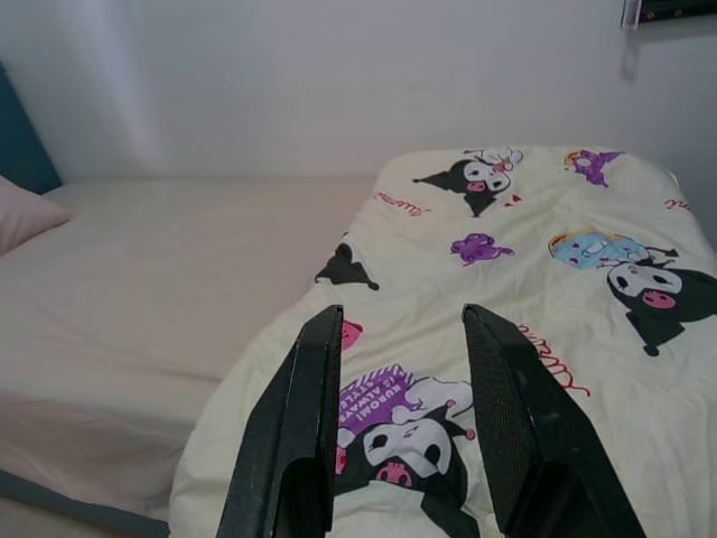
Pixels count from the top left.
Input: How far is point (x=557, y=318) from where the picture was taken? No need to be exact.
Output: 63 centimetres.
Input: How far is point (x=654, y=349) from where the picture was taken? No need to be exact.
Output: 56 centimetres.
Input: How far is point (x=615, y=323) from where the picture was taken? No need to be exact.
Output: 61 centimetres.
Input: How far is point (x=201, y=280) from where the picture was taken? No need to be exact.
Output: 96 centimetres.
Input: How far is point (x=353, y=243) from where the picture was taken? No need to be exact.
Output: 87 centimetres.
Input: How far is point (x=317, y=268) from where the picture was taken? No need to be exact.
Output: 93 centimetres.
